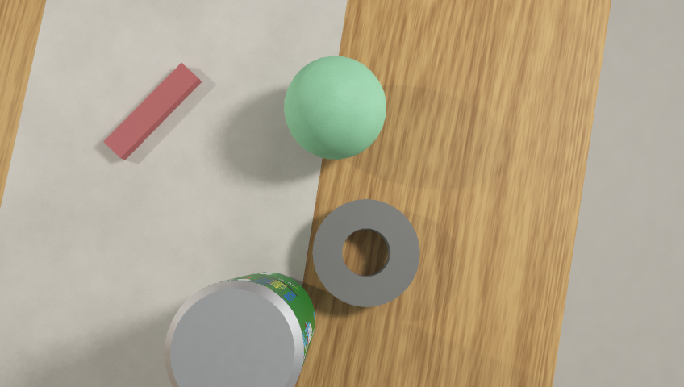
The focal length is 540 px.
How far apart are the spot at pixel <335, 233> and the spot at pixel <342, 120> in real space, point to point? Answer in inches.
3 inches
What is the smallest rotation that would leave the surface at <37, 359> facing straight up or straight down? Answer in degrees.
0 degrees
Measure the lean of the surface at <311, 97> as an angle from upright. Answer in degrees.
67 degrees
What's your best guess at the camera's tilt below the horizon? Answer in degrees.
84 degrees
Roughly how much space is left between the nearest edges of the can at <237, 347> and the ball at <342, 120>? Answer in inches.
3 inches
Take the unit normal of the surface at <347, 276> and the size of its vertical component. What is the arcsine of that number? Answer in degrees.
90 degrees
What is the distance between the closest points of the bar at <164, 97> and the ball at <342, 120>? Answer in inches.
3 inches
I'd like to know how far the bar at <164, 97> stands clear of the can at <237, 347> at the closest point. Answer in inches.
5 inches
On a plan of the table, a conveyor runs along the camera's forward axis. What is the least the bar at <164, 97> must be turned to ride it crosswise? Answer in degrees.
47 degrees
